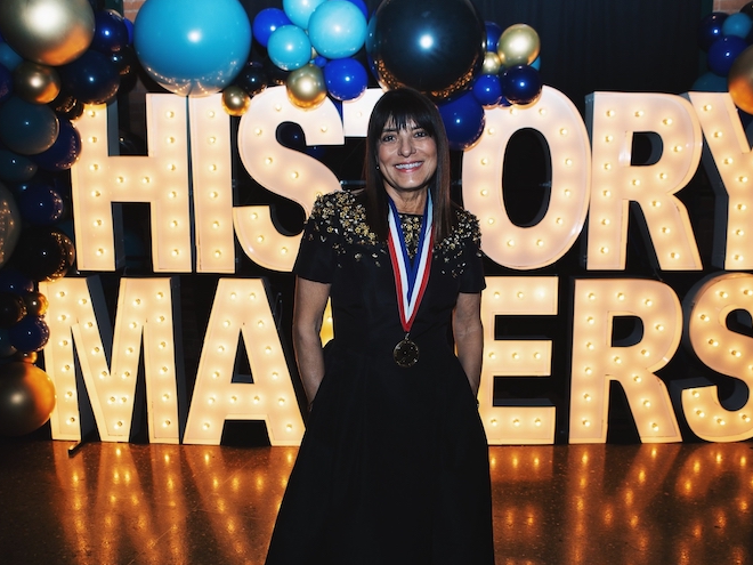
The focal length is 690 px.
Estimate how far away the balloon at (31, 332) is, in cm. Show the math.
Edge pixels: (8, 334), (49, 334)
Real size: about 21.8 cm
Size in the image = 49 - 8 = 41 px
Depth = focal length * real size / size in the image = 690 * 21.8 / 41 = 366.9 cm
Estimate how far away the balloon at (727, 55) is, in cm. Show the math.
Edge pixels: (740, 37), (716, 74)
Real size: about 24.2 cm
Size in the image = sqrt((740 - 716)^2 + (74 - 37)^2) = 44 px
Depth = focal length * real size / size in the image = 690 * 24.2 / 44 = 379.5 cm
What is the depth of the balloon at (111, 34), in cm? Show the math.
Edge pixels: (110, 9), (110, 53)
Real size: about 22.6 cm
Size in the image = 53 - 9 = 44 px
Depth = focal length * real size / size in the image = 690 * 22.6 / 44 = 354.4 cm
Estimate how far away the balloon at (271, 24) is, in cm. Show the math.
Edge pixels: (253, 37), (283, 10)
Real size: about 20.7 cm
Size in the image = sqrt((283 - 253)^2 + (37 - 10)^2) = 40 px
Depth = focal length * real size / size in the image = 690 * 20.7 / 40 = 357.1 cm
